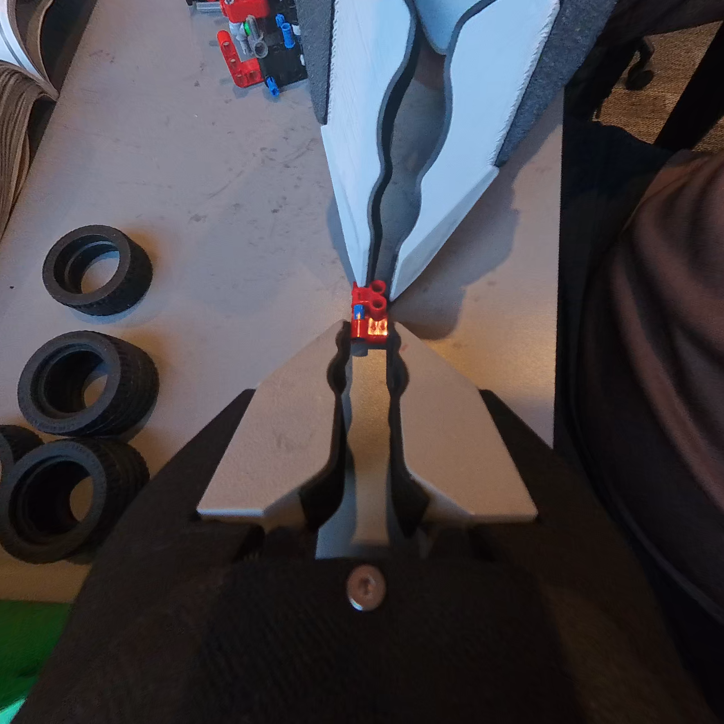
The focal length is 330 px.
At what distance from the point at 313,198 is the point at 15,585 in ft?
0.704

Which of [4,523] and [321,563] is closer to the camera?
[321,563]

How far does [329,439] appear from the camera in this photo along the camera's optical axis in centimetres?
8.0

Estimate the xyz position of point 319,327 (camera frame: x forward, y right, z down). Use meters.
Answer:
(0.157, -0.020, -0.017)

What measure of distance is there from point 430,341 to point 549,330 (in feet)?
0.180

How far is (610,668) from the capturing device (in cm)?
4.2

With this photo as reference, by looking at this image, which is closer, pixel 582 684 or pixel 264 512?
pixel 582 684

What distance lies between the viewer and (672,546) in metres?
0.185

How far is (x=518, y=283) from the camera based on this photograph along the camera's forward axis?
0.511 feet

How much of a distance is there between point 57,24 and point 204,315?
234 mm

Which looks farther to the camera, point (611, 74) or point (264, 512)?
point (611, 74)

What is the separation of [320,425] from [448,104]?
0.358ft

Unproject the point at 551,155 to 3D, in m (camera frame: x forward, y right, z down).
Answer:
(0.170, 0.101, -0.110)

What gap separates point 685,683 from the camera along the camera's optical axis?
44 millimetres

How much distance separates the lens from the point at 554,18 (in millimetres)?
90

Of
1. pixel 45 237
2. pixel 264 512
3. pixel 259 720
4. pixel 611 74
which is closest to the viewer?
pixel 259 720

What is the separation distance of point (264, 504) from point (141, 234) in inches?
6.83

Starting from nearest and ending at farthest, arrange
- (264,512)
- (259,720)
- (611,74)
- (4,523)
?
(259,720) < (264,512) < (4,523) < (611,74)

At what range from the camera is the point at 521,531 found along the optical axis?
0.061m

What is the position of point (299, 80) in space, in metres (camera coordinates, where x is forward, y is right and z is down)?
(0.192, -0.037, -0.166)

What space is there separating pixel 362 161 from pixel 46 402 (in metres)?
0.156

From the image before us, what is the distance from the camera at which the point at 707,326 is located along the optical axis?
15.0 centimetres

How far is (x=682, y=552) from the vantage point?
182mm
